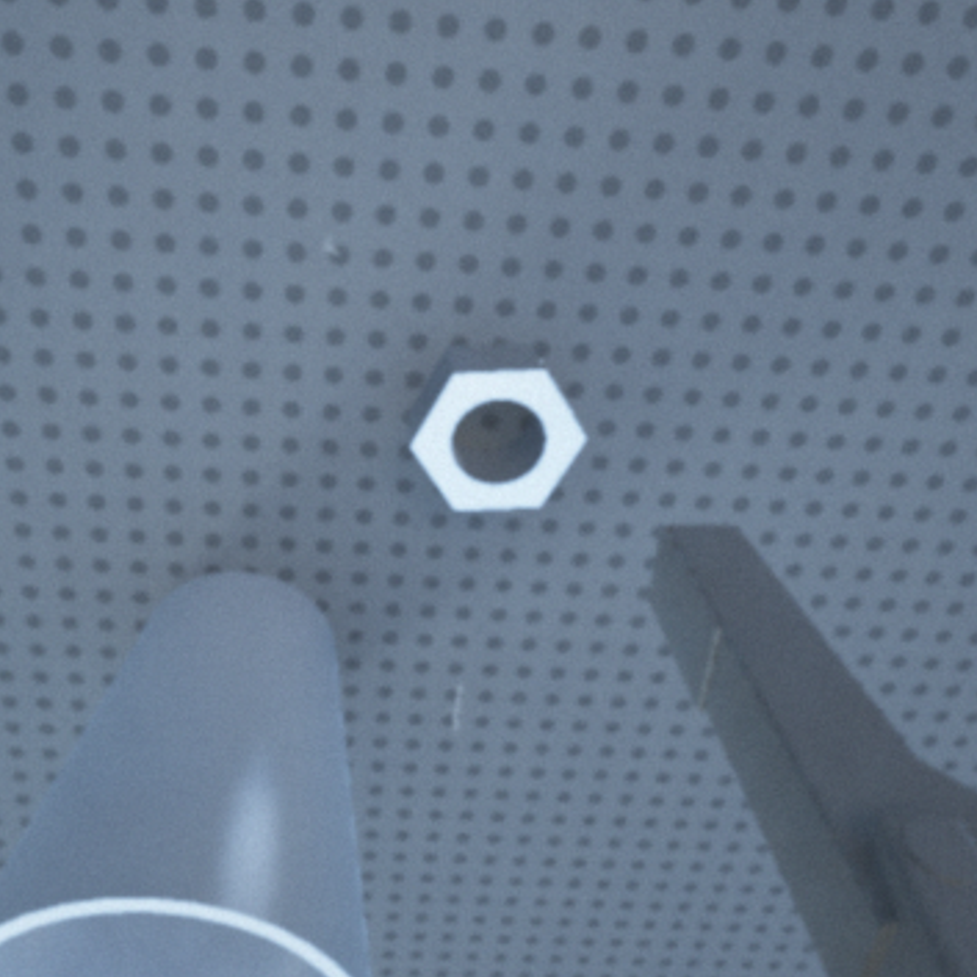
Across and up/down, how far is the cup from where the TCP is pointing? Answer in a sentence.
Shift it 26 millimeters to the left and 76 millimeters down.

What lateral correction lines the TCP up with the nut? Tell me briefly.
Around 43 millimeters to the right.

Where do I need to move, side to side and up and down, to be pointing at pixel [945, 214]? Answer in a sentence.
That's 152 millimeters to the right and 18 millimeters up.

